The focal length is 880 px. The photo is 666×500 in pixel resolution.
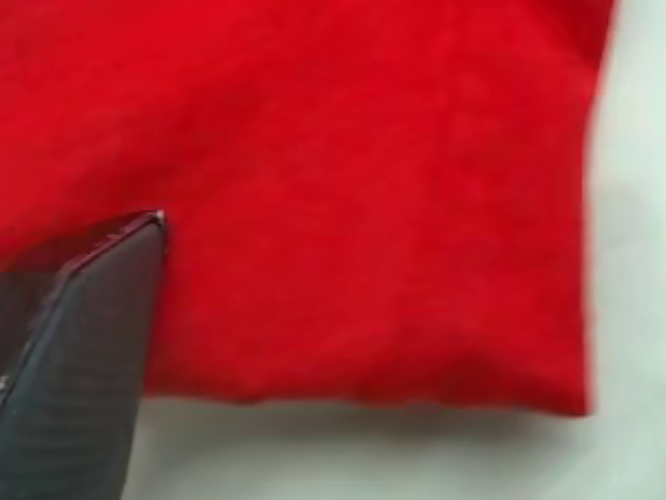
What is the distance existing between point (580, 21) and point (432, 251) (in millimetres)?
40

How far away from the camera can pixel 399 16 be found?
0.361 feet

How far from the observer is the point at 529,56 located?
0.109m

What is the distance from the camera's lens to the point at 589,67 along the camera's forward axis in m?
0.112

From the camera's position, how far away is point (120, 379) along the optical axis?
0.275 ft

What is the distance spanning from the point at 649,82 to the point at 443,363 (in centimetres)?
6.0

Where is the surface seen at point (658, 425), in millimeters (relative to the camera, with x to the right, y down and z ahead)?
(40, 22, 108)

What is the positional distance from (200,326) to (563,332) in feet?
0.133

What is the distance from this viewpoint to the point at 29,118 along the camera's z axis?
0.106m

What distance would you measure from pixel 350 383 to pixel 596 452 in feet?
0.113

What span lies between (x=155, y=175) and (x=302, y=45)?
0.082 feet

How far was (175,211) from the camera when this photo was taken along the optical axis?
10.3 centimetres

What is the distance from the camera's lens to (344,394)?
9.8 centimetres

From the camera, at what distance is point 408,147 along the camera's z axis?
0.104m

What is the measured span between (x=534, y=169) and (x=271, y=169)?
0.104ft

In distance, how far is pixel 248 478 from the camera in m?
0.113

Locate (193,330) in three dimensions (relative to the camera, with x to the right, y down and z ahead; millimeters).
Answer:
(-15, 9, 99)

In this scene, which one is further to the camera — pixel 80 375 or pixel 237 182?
pixel 237 182

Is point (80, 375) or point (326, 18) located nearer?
point (80, 375)

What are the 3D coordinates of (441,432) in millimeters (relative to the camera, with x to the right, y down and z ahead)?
(14, 23, 112)
